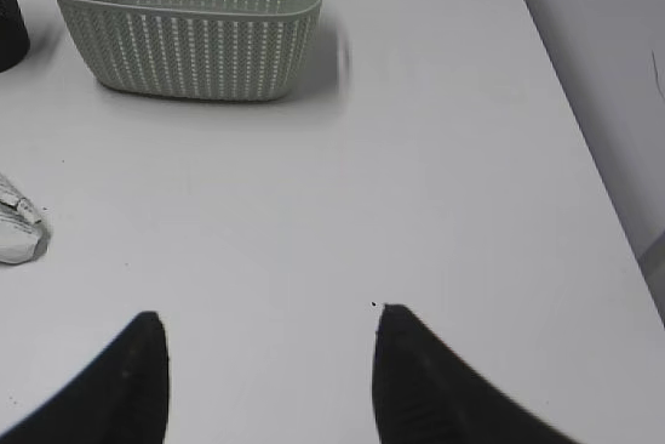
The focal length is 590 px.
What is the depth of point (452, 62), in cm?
54.3
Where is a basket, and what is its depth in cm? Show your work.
Location: (193, 29)
Edge pixels: (70, 32), (311, 32)
Apparent size = 311 - 70 = 241 px
Physical size ~ 18.1 cm
Distance = focal length * physical size / apparent size = 590 * 18.1 / 241 = 44.3 cm
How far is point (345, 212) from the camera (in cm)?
42.6
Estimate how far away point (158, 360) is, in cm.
10.8
